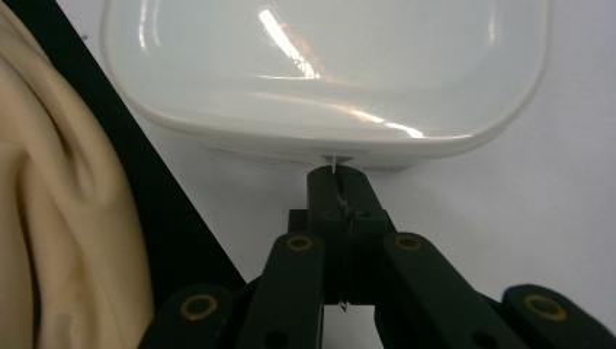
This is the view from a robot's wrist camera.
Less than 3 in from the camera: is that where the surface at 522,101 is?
No.
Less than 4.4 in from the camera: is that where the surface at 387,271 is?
Yes.
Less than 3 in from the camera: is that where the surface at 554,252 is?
No.
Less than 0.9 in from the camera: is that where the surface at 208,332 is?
No.
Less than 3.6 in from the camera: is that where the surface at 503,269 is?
No.
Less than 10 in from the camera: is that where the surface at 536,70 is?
Yes.
